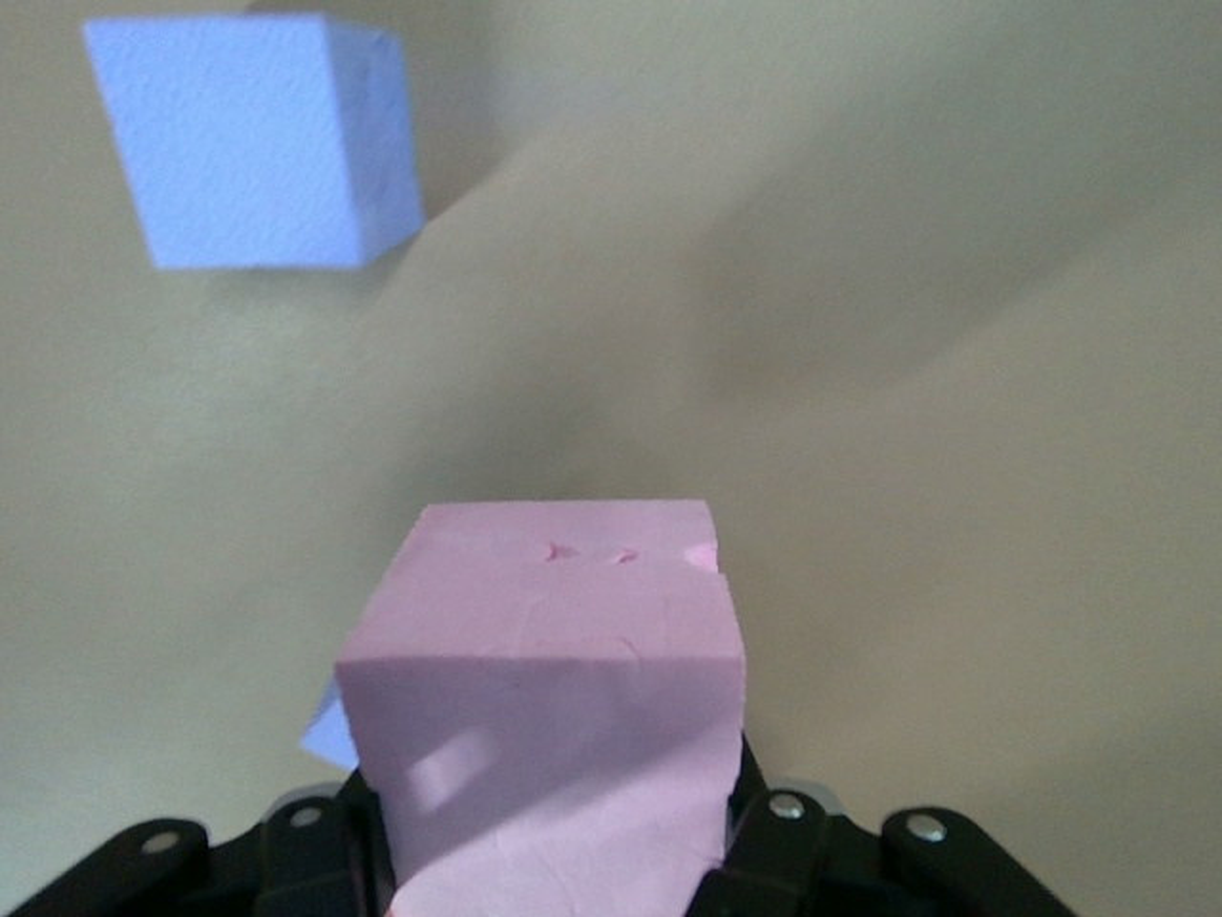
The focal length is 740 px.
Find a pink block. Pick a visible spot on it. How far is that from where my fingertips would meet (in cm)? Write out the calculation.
Where the fingertips would meet: pixel (566, 730), depth ≈ 16.4 cm
Pink block: pixel (541, 669), depth ≈ 11.4 cm
Ahead = object depth - fingertip depth = 11.4 - 16.4 = -5.0 cm
Right of the fingertips ≈ -0.1 cm
Down from the fingertips ≈ -2.8 cm
Straight-line distance = √(ahead² + right² + down²) = √((-5.0)² + (-0.1)² + (-2.8)²) = 5.7 cm
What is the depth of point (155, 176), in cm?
19.0
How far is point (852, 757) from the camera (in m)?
0.367
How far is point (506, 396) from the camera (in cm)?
28.2
